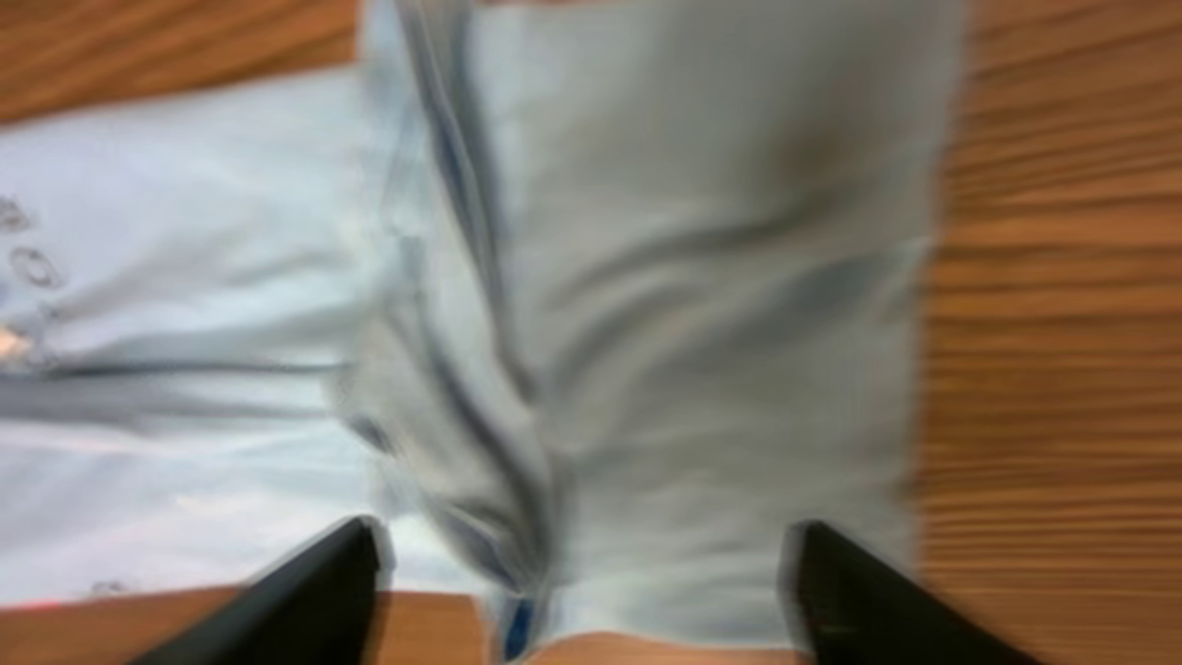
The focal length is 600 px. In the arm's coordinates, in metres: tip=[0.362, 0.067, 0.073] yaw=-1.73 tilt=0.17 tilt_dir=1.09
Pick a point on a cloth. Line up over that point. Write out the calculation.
Cloth: pixel (630, 385)
Where the gripper would land: (632, 350)
Error right in the image ~ 0.000 m
Error up in the image ~ -0.011 m
Image right, in the arm's axes = (cos(yaw), sin(yaw)) = (cos(-1.73), sin(-1.73)) = (-0.159, -0.987)
Image up, in the arm's axes = (-sin(yaw), cos(yaw)) = (0.987, -0.159)
Move = error right * image right + error up * image up = 0.000 * (-0.159, -0.987) + (-0.011) * (0.987, -0.159) = (-0.011, 0.002) m
Goal = tip + move = (0.362, 0.067) + (-0.011, 0.002) = (0.351, 0.069) m
Length of the move = sqrt((-0.011)**2 + 0.002**2) = 0.011 m
Lined up before moving (within 0.02 m)? 0.011 < 0.02, so yes
